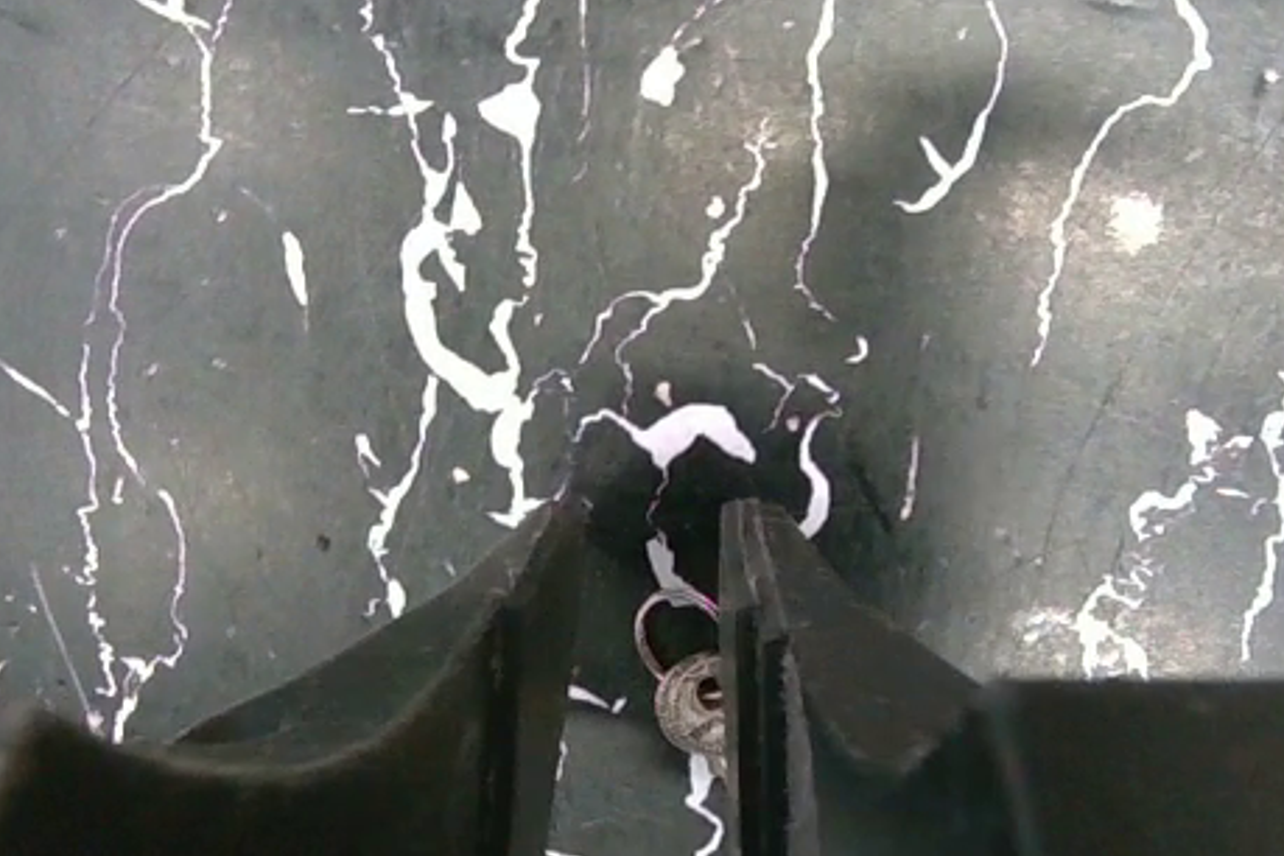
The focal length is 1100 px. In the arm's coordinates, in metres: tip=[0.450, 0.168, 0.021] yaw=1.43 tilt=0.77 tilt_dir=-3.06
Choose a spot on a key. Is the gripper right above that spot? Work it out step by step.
Key: pixel (692, 700)
Where the gripper would land: (655, 511)
Offset right in the picture ≈ 0.006 m
Offset up in the picture ≈ -0.027 m
Picture right, in the arm's axes = (cos(yaw), sin(yaw)) = (cos(1.43), sin(1.43)) = (0.140, 0.990)
Picture up, in the arm's axes = (-sin(yaw), cos(yaw)) = (-0.990, 0.140)
Move = offset right × picture right + offset up × picture up = 0.006 × (0.140, 0.990) + (-0.027) × (-0.990, 0.140) = (0.028, 0.002) m
Goal = tip + move = (0.450, 0.168) + (0.028, 0.002) = (0.478, 0.170) m
Length of the move = √(0.028² + 0.002²) = 0.028 m
Lined up (within 0.02 m)? 0.028 ≥ 0.02, so no
